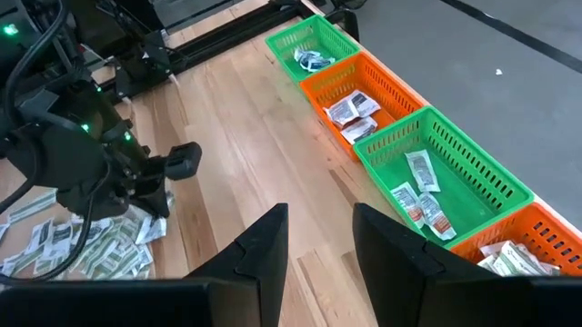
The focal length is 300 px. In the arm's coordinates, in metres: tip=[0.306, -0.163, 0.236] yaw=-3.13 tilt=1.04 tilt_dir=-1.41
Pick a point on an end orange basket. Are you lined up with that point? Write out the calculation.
End orange basket: at (356, 74)
Spot straight below the gripper: (367, 326)
Error right in the picture ~ 0.036 m (measured parallel to the ground, though from here the point appears left of the landing spot)
Error up in the picture ~ 0.349 m
Picture right, in the arm's axes = (cos(yaw), sin(yaw)) = (cos(-3.13), sin(-3.13)) = (-1.000, -0.012)
Picture up, in the arm's axes = (-sin(yaw), cos(yaw)) = (0.012, -1.000)
Move = error right * picture right + error up * picture up = 0.036 * (-1.000, -0.012) + 0.349 * (0.012, -1.000) = (-0.032, -0.349) m
Goal = tip + move = (0.306, -0.163) + (-0.032, -0.349) = (0.274, -0.512) m
Length of the move = sqrt((-0.032)**2 + (-0.349)**2) = 0.350 m
Lined up (within 0.02 m)? 0.350 >= 0.02, so no
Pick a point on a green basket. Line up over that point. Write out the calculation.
Green basket: at (482, 194)
Spot straight below the gripper: (367, 326)
Error right in the picture ~ 0.145 m
Error up in the picture ~ 0.122 m
Picture right, in the arm's axes = (cos(yaw), sin(yaw)) = (cos(-3.13), sin(-3.13)) = (-1.000, -0.012)
Picture up, in the arm's axes = (-sin(yaw), cos(yaw)) = (0.012, -1.000)
Move = error right * picture right + error up * picture up = 0.145 * (-1.000, -0.012) + 0.122 * (0.012, -1.000) = (-0.144, -0.124) m
Goal = tip + move = (0.306, -0.163) + (-0.144, -0.124) = (0.162, -0.287) m
Length of the move = sqrt((-0.144)**2 + (-0.124)**2) = 0.190 m
Lined up to begin with (within 0.02 m)? 0.190 >= 0.02, so no
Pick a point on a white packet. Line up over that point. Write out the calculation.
White packet: at (419, 160)
Spot straight below the gripper: (367, 326)
Error right in the picture ~ 0.093 m
Error up in the picture ~ 0.184 m
Picture right, in the arm's axes = (cos(yaw), sin(yaw)) = (cos(-3.13), sin(-3.13)) = (-1.000, -0.012)
Picture up, in the arm's axes = (-sin(yaw), cos(yaw)) = (0.012, -1.000)
Move = error right * picture right + error up * picture up = 0.093 * (-1.000, -0.012) + 0.184 * (0.012, -1.000) = (-0.091, -0.185) m
Goal = tip + move = (0.306, -0.163) + (-0.091, -0.185) = (0.215, -0.348) m
Length of the move = sqrt((-0.091)**2 + (-0.185)**2) = 0.206 m
Lined up to begin with (within 0.02 m)? 0.206 >= 0.02, so no
